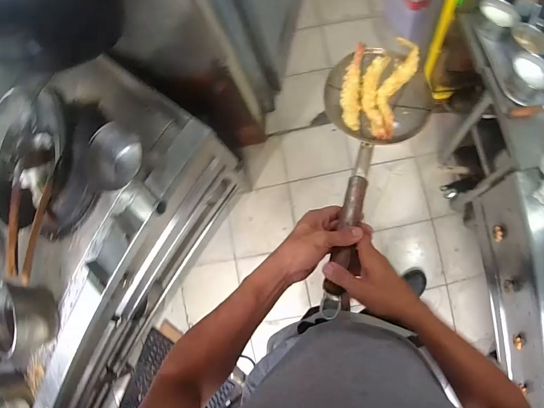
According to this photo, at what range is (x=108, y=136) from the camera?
903mm

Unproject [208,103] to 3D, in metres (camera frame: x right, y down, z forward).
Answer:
(-0.240, -0.357, 1.213)

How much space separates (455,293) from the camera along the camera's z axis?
4.343ft

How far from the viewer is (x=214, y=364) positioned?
41.1 cm

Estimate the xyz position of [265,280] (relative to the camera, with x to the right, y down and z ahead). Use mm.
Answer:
(-10, 99, 448)

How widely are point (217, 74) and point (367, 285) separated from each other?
0.894 metres

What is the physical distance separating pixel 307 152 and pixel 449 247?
0.789 m

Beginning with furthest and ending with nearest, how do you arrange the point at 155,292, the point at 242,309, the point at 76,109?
the point at 155,292, the point at 76,109, the point at 242,309

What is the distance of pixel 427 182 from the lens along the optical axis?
146.5cm

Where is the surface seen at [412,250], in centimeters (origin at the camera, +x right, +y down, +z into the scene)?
(59.3, 20.4, 138.5)

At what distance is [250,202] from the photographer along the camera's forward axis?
5.247ft

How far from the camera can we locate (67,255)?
100.1 centimetres

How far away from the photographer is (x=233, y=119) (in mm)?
1356

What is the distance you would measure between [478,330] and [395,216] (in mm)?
644

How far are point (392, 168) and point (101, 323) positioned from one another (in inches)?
52.30

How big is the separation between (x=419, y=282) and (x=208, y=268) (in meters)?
0.957

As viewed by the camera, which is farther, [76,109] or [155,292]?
[155,292]

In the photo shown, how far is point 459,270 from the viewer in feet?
4.368

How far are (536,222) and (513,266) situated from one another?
183mm

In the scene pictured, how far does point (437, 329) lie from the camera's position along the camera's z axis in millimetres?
388

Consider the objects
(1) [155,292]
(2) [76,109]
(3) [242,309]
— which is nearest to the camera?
(3) [242,309]
